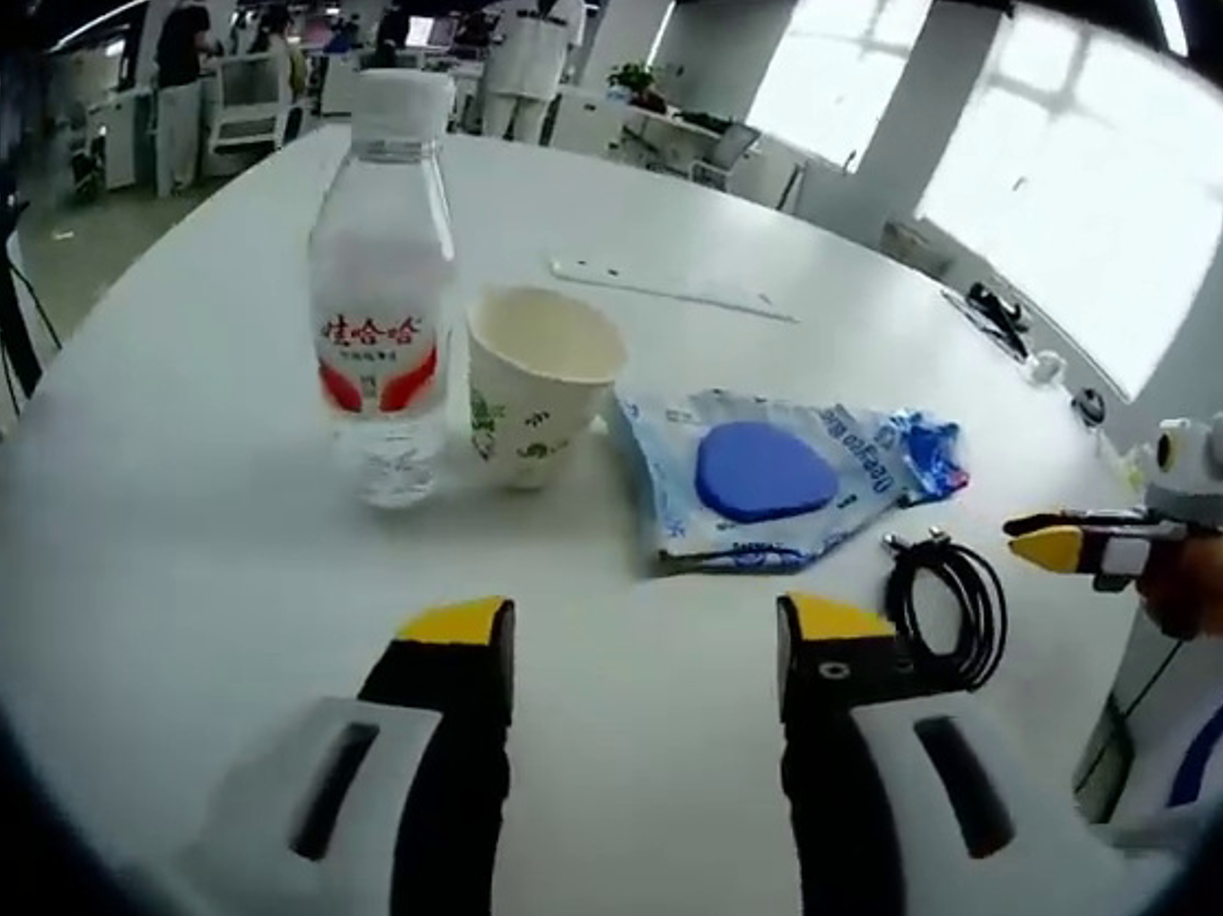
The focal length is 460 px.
- est. distance the paper cup at pixel <547, 352> to the blue tissue pack at pixel <888, 462>: 27 centimetres
- the paper cup overall length: 9 centimetres
